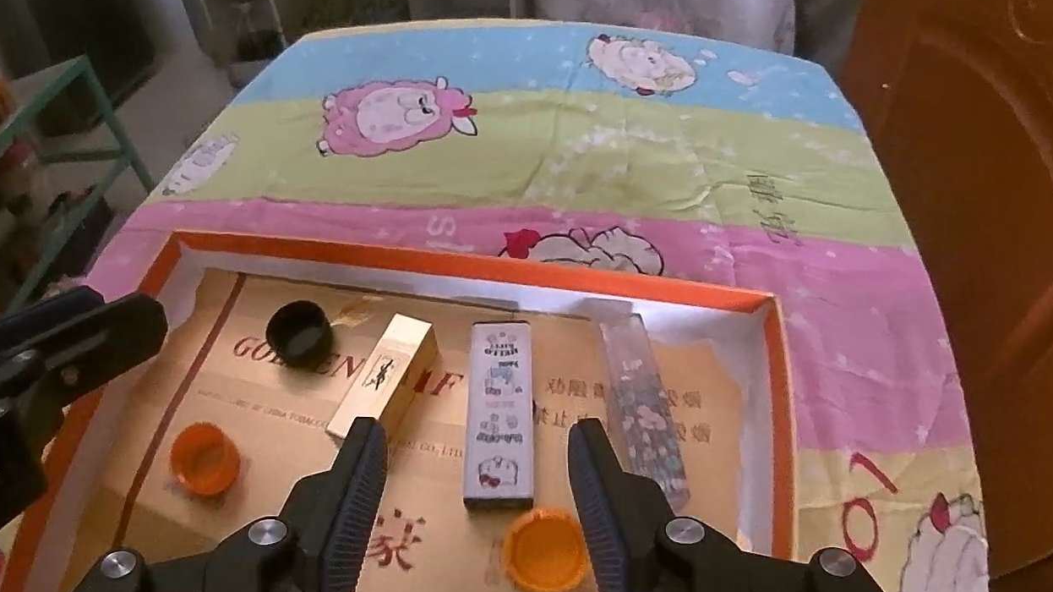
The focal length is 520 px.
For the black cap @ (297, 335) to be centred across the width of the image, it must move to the right.
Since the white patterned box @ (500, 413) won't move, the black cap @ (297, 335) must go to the right in the image to meet it.
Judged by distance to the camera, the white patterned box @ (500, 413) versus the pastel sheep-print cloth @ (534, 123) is closer.
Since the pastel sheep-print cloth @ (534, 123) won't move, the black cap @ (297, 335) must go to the right in the image to meet it.
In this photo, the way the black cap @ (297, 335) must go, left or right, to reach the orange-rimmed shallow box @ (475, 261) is right.
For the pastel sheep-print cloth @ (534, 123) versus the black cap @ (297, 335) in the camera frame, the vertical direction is up.
